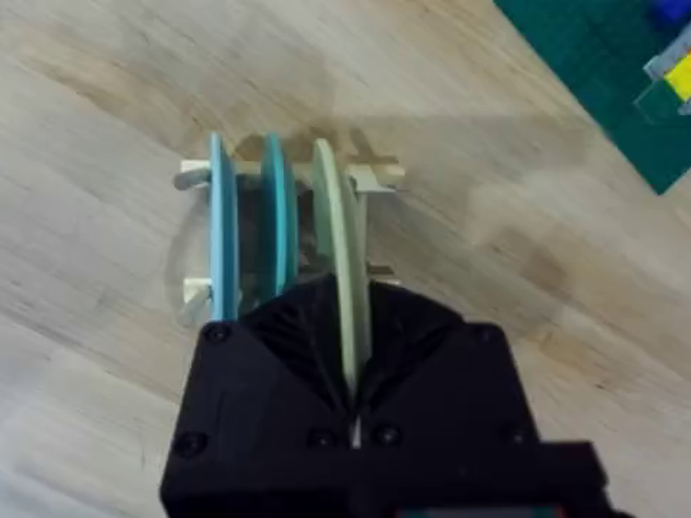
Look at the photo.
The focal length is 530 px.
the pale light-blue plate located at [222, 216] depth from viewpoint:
21.0 centimeters.
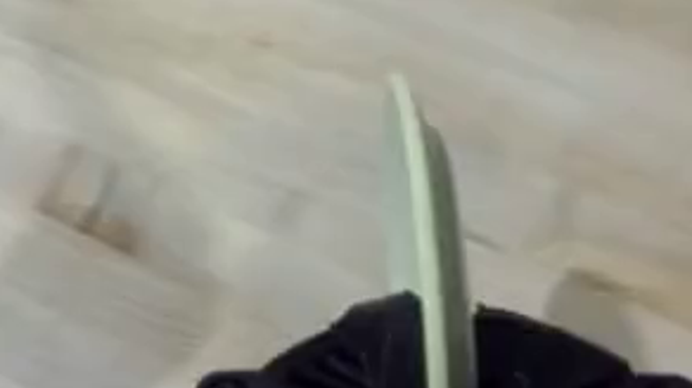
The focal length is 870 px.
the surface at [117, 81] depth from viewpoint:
54.9 centimeters.
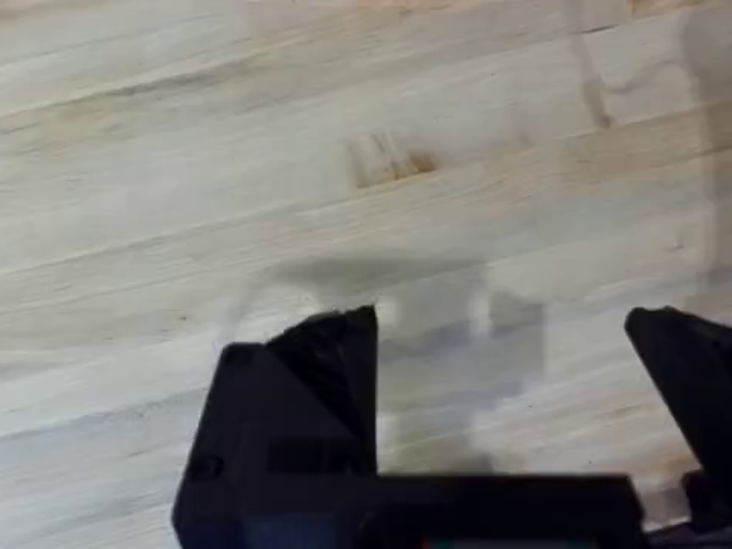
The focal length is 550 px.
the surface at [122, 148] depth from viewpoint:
50.2 centimeters.
